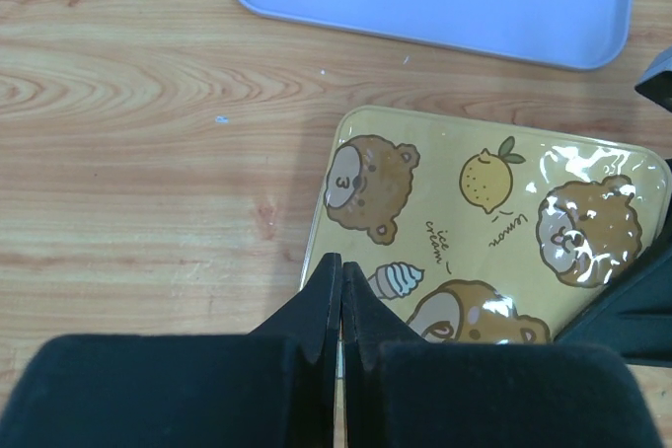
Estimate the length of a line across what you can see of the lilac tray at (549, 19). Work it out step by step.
Actual size ≈ 25.6 cm
Edges: (298, 22), (628, 22)
Size in the image = 628 − 298 = 330 px
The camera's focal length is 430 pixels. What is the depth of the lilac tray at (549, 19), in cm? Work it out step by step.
Distance from the camera = focal length × actual size ÷ size in the image = 430 × 25.6 ÷ 330 = 33.4 cm
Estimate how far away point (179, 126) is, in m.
0.311
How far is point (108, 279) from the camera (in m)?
0.306
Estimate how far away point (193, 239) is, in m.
0.311
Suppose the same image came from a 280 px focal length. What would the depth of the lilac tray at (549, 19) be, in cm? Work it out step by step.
Distance from the camera = focal length × actual size ÷ size in the image = 280 × 25.6 ÷ 330 = 21.7 cm
